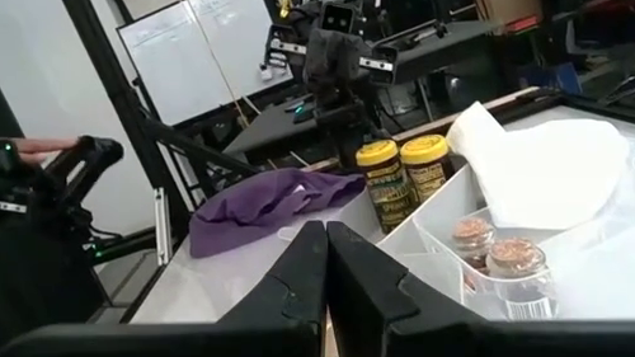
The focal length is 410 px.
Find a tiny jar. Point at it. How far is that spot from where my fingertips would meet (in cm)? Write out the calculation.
Where the fingertips would meet: at (330, 237), depth ~ 10.9 cm
Tiny jar: at (517, 261), depth ~ 29.1 cm
Ahead = object depth - fingertip depth = 29.1 - 10.9 = 18.2 cm
Right of the fingertips ~ 15.1 cm
Down from the fingertips ~ 4.8 cm
Straight-line distance = sqrt(ahead**2 + right**2 + down**2) = sqrt(18.2**2 + 15.1**2 + 4.8**2) = 24.1 cm
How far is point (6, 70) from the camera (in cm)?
248.9
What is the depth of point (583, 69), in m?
2.866
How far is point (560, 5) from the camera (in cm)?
214.5
